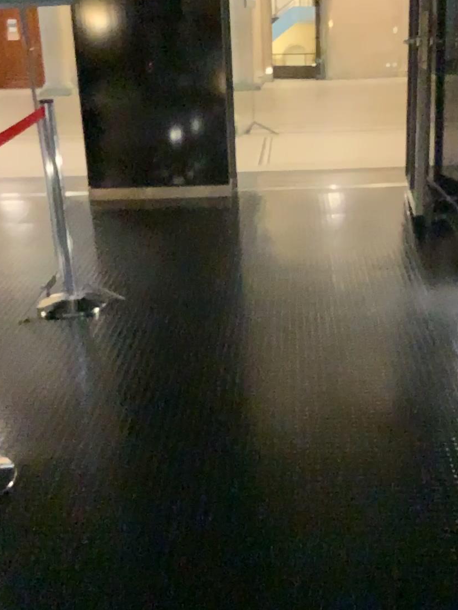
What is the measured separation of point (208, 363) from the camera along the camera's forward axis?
3837 mm

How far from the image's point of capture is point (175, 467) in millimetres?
2998

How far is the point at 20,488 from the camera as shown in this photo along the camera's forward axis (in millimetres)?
2955

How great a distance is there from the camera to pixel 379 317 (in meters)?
4.24

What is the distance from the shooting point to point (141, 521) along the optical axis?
2.71m

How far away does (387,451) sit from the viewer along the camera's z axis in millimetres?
3027

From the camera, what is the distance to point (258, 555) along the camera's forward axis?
2.52m

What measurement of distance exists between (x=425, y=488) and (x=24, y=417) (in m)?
1.52

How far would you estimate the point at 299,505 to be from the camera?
9.01 ft

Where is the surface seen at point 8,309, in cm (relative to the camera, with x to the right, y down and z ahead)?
(-112, 2, 459)

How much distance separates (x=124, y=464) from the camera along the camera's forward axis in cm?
304

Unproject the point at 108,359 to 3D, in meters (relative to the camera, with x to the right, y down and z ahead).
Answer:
(-0.53, 0.24, 3.95)

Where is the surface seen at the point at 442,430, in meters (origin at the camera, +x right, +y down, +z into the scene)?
(0.75, 0.44, 3.14)
